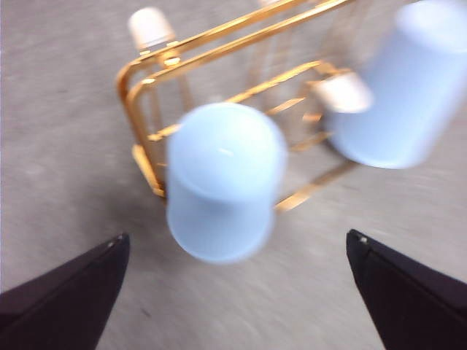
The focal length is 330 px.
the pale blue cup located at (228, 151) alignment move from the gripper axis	Left 1 centimeter and up 2 centimeters.
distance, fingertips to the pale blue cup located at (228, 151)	6 centimeters.
